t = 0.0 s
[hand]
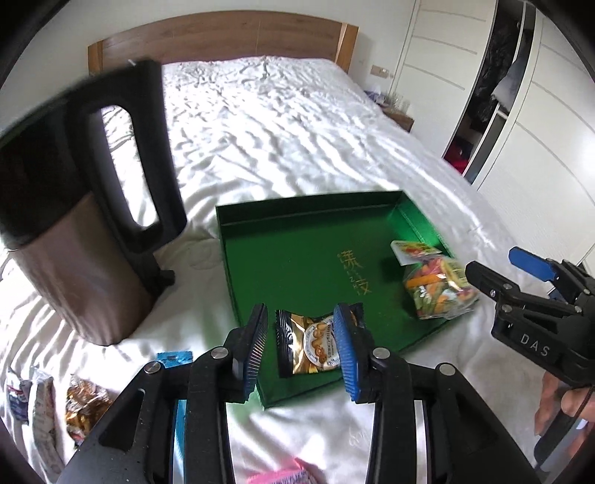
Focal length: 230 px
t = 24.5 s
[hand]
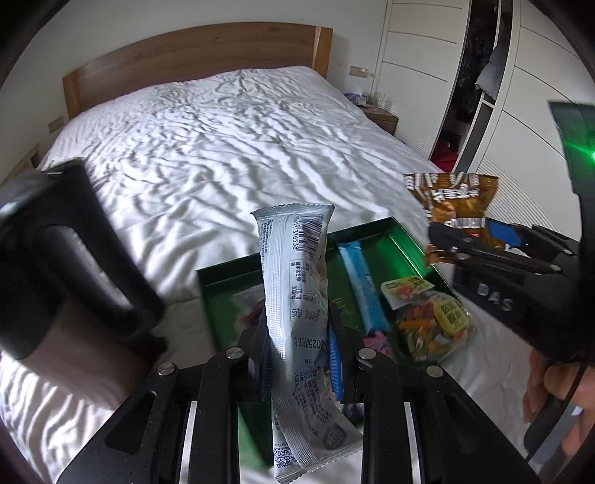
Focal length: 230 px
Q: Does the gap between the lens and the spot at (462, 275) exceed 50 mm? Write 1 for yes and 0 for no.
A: 1
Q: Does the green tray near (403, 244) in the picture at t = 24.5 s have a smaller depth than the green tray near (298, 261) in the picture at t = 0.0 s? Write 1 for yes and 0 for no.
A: 0
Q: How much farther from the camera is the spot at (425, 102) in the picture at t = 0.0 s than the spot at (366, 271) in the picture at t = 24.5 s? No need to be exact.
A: 911 mm
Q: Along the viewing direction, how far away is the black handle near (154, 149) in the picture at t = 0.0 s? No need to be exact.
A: 117 mm
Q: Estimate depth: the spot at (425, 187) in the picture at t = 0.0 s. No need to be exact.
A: 428 mm
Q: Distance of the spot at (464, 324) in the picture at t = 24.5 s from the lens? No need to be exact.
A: 194 mm
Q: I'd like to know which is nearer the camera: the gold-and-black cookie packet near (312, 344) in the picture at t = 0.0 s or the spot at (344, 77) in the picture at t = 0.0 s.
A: the gold-and-black cookie packet near (312, 344) in the picture at t = 0.0 s
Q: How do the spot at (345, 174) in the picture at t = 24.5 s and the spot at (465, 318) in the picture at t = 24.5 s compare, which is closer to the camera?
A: the spot at (465, 318) in the picture at t = 24.5 s
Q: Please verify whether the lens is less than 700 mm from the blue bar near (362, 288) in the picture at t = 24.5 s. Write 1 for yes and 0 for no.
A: 1
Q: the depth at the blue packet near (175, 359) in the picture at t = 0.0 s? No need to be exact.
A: 171 mm
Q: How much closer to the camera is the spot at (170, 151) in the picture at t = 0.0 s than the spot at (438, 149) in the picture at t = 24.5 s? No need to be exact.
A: 1235 mm
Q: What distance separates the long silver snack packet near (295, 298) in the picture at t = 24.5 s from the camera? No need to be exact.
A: 95 mm
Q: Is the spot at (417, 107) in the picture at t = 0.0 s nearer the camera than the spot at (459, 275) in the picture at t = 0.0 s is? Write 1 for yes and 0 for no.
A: 0
